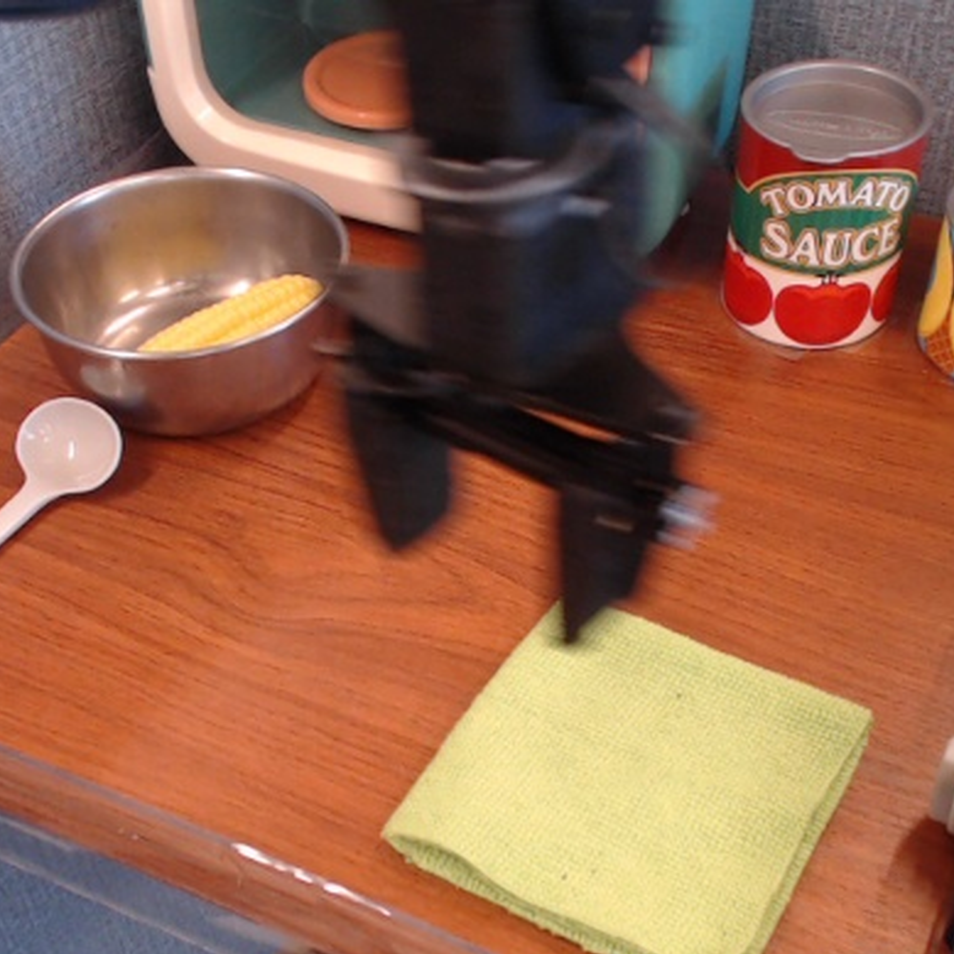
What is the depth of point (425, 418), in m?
0.34
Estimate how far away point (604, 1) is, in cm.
25.9
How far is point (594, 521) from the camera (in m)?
0.30
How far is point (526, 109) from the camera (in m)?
0.26
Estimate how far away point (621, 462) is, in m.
0.30
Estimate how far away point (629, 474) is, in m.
0.30
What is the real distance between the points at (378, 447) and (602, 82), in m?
0.10
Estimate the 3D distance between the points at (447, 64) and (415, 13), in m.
0.01
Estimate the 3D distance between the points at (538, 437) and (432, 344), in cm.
3.0
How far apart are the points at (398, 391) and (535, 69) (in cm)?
9.3
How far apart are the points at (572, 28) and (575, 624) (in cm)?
12.9
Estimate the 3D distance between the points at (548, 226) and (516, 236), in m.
0.01
